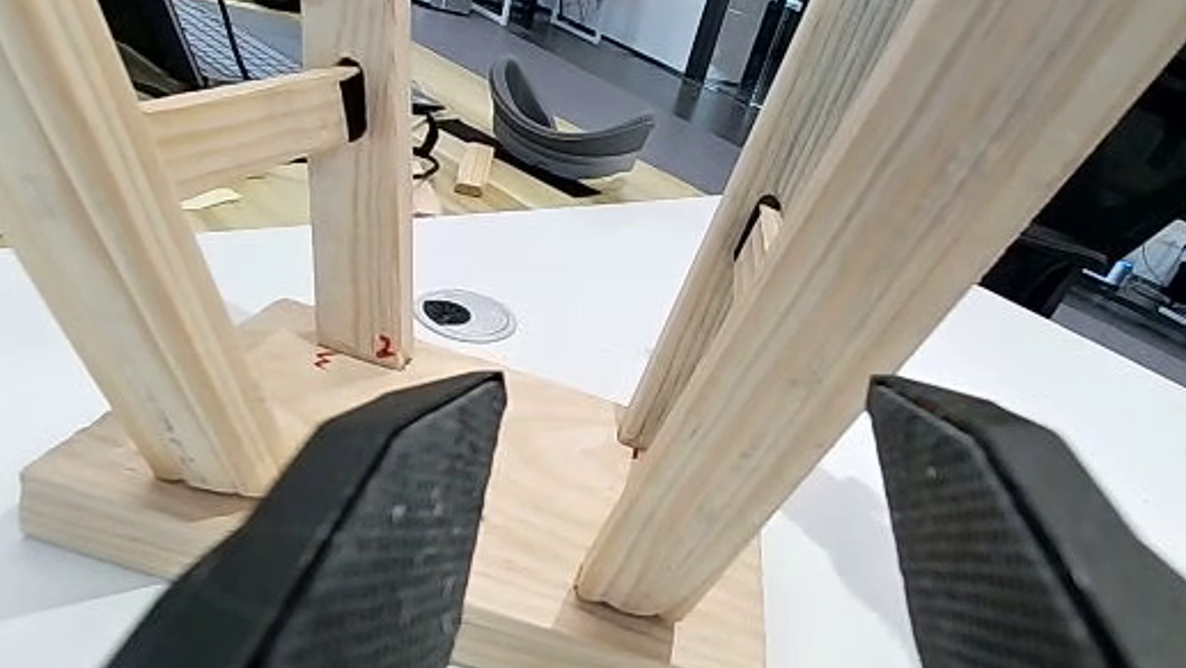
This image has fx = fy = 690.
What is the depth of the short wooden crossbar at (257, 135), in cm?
18.6
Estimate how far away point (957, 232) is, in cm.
12.2
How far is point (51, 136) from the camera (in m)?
0.132
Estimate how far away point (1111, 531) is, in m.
0.061
